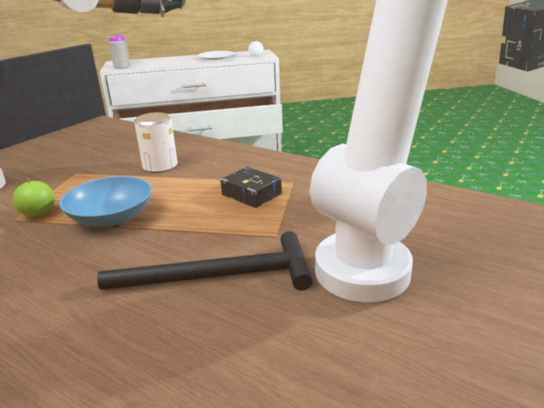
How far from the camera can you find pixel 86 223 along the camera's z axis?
2.438ft

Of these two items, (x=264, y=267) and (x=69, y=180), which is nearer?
(x=264, y=267)

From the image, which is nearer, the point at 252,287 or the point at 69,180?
the point at 252,287

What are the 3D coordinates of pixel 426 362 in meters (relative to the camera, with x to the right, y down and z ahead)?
(0.166, 0.170, 0.500)

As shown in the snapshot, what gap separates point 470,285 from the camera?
61.2 cm

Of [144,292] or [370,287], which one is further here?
[144,292]

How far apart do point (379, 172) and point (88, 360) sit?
1.283ft

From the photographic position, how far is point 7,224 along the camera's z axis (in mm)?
805

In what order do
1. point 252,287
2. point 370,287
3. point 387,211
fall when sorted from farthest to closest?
point 252,287
point 370,287
point 387,211

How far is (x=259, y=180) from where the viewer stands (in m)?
0.841

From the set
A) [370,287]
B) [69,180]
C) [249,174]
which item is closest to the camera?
[370,287]

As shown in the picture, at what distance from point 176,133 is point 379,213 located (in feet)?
2.603

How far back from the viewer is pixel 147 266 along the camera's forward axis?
633mm

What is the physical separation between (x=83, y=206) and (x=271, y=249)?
0.357 metres

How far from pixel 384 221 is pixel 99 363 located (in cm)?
35.7

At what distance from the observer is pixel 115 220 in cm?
74.6

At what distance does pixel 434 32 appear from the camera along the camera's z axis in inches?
19.57

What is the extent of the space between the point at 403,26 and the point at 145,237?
49.2 centimetres

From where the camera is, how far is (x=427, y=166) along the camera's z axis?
9.160 ft

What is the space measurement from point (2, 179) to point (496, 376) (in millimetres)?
928

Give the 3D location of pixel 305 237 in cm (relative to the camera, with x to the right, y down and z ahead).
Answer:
(5.3, 5.3, 73.1)

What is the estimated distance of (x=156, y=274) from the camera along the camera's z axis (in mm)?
626

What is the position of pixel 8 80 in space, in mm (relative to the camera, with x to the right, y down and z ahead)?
(-634, -297, 1119)
